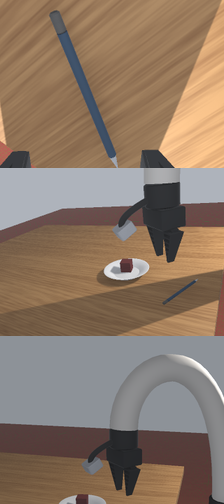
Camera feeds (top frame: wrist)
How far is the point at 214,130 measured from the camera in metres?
0.251

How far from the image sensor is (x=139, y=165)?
0.267 meters

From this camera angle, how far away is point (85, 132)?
24.4cm

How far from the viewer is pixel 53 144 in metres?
0.249

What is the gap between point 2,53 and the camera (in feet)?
0.660
